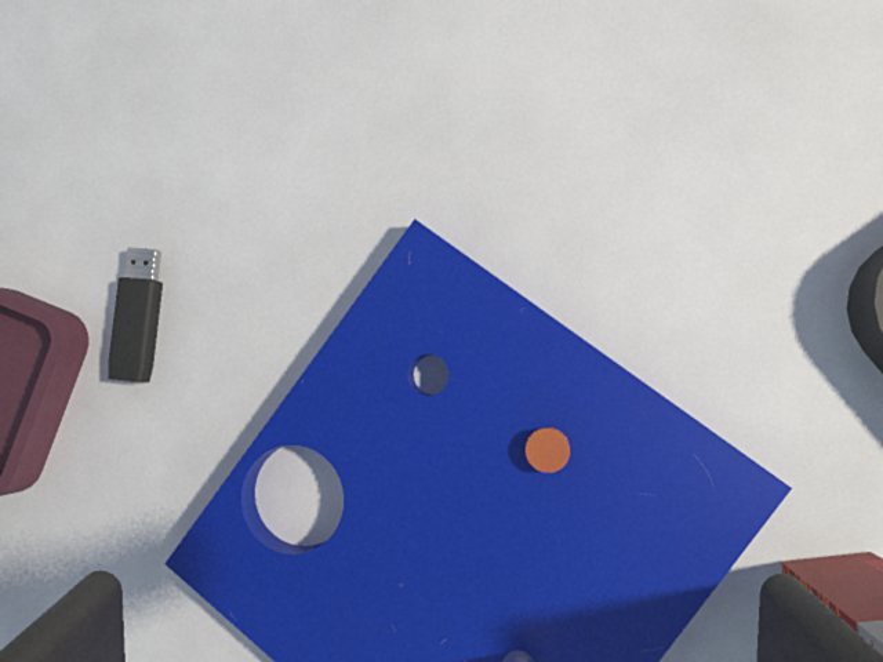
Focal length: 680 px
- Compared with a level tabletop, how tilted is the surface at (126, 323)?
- About 0°.
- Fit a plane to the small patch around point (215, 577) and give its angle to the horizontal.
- About 0°.
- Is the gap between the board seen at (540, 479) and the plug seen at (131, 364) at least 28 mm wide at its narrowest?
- Yes.
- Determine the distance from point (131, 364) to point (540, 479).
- About 158 mm.
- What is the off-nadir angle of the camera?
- About 10°.
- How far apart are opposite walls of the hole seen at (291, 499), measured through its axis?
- About 38 mm.
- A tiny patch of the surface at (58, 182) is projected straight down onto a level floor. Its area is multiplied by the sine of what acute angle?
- About 90°.
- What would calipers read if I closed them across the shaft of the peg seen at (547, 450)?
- About 14 mm.
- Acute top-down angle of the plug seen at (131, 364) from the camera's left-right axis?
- About 84°.
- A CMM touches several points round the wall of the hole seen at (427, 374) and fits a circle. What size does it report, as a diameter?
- About 15 mm.
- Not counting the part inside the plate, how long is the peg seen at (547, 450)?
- About 6 mm.
